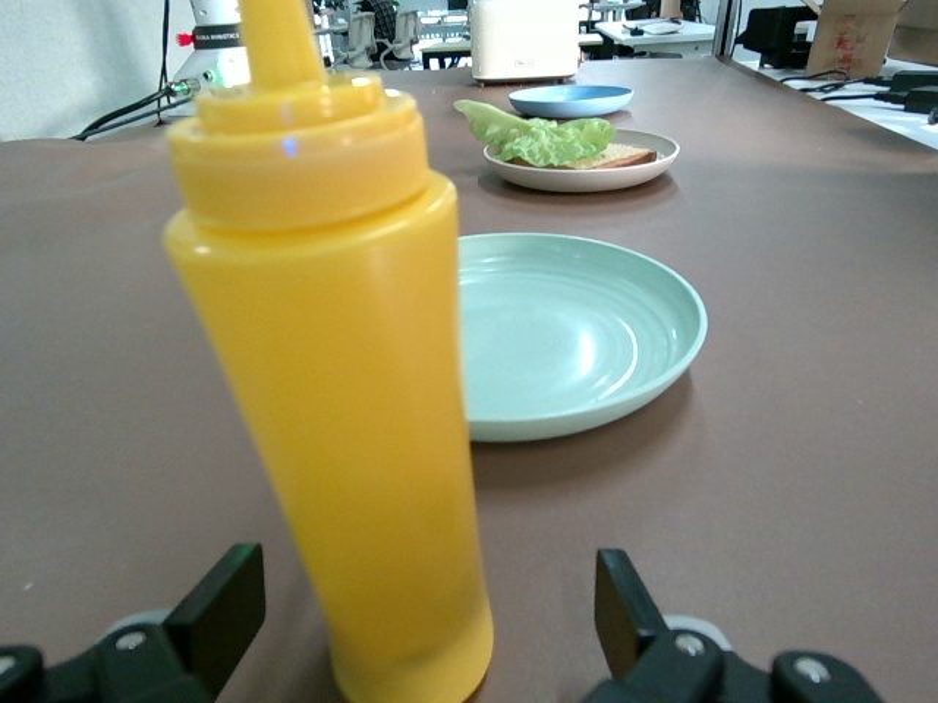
- claw alignment to the plate at column 581, row 328: right: 3 inches, up: 2 inches
- left or right from the gripper to the yellow squeeze bottle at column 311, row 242: left
- the plate at column 581, row 328 axial distance ahead of gripper: 6 inches
- hand-cam up/down offset from the tool axis to the yellow squeeze bottle: up: 3 inches
